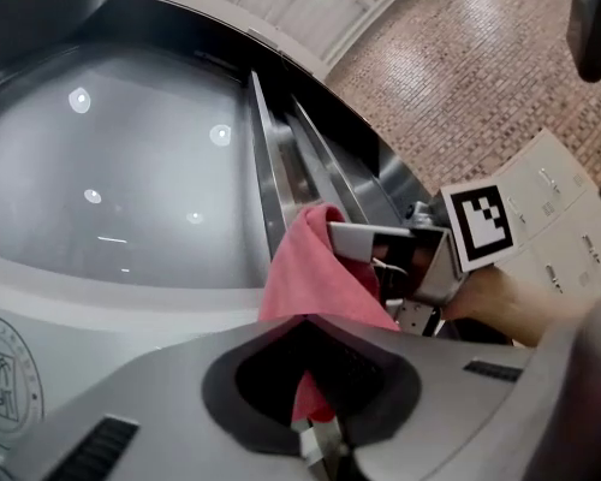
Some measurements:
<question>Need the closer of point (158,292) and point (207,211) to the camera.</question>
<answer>Point (158,292)</answer>
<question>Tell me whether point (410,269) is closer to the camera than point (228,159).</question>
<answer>Yes</answer>
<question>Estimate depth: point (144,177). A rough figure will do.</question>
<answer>214 mm</answer>
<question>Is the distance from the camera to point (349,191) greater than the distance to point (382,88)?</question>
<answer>No</answer>
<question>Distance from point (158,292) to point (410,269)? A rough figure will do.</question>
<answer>255 mm</answer>
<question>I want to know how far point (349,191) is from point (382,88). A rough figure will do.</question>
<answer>2348 mm</answer>
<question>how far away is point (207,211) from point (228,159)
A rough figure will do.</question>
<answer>150 mm</answer>
